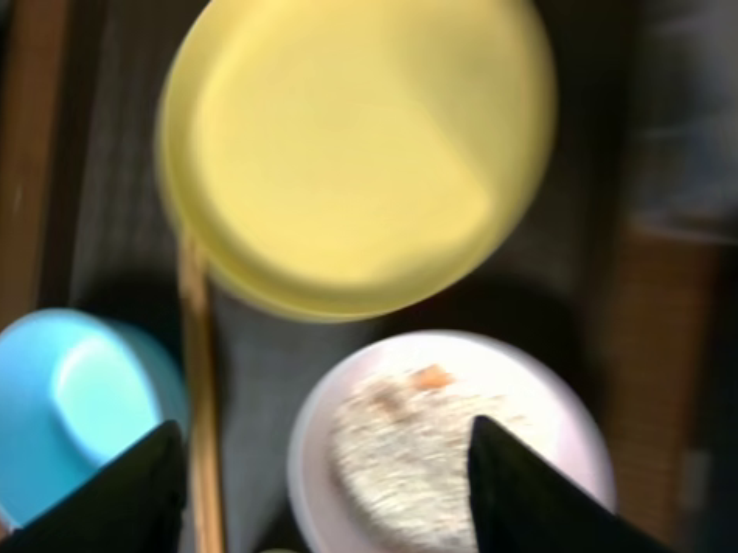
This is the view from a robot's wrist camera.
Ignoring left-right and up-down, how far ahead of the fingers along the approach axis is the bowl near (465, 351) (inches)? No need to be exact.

Approximately 5 in.

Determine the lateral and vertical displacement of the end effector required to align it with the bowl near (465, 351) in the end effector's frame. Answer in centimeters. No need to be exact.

Right: 7 cm; down: 5 cm.

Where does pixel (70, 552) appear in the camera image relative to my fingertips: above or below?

Below.

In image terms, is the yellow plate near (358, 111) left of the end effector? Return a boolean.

False

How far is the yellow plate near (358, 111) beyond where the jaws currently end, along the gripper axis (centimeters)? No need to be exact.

Approximately 19 cm.

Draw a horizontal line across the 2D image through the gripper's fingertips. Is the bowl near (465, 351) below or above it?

Above.

